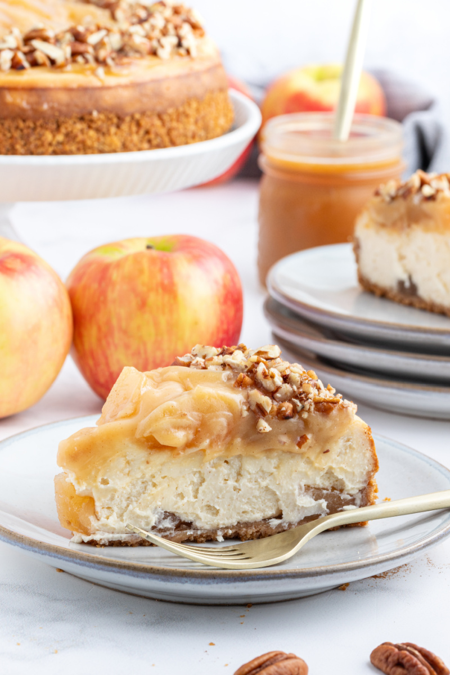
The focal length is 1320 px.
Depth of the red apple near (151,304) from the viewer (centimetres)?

Measured from the camera, the red apple near (151,304) is 57.2 cm away.

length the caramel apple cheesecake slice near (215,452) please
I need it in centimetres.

Judging from the image, the caramel apple cheesecake slice near (215,452) is about 10.9 cm long.

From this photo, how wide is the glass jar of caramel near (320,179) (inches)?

The physical width of the glass jar of caramel near (320,179) comes out to 2.8 in.

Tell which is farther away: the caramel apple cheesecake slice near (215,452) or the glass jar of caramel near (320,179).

Between the caramel apple cheesecake slice near (215,452) and the glass jar of caramel near (320,179), the greater distance from the camera belongs to the glass jar of caramel.

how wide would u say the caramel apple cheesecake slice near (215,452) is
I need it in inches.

The real width of the caramel apple cheesecake slice near (215,452) is roughly 2.6 in.

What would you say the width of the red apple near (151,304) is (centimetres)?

A grasp on the red apple near (151,304) requires a jaw opening of about 7.6 cm.

